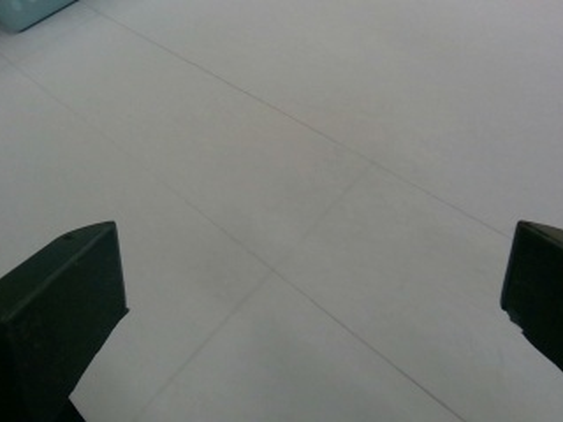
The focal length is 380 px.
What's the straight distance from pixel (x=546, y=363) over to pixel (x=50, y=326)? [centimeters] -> 19.5 centimeters
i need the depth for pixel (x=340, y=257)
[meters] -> 0.204 meters
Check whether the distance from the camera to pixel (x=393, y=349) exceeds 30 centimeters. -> no
